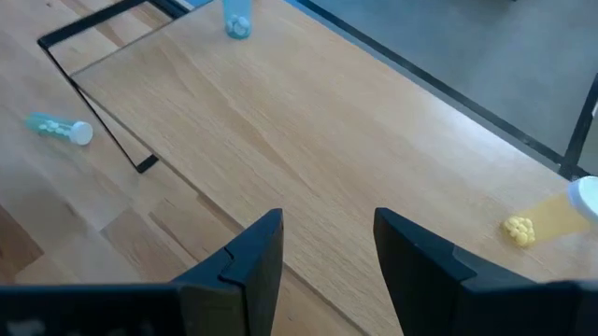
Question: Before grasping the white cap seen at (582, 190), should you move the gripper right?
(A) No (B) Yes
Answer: (B)

